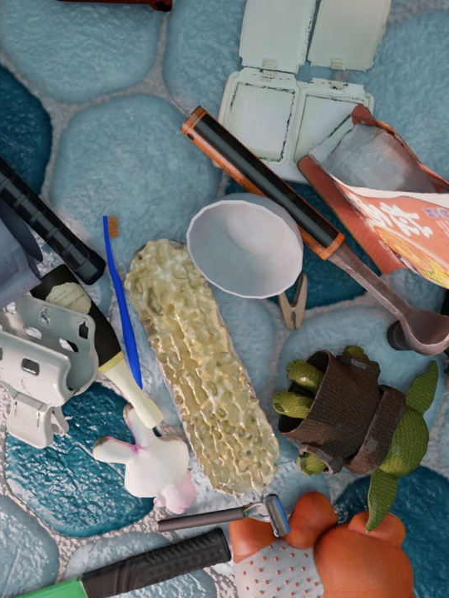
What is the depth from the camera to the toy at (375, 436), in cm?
74.0
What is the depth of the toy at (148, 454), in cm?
78.0
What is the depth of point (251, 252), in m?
0.67
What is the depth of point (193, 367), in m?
0.73
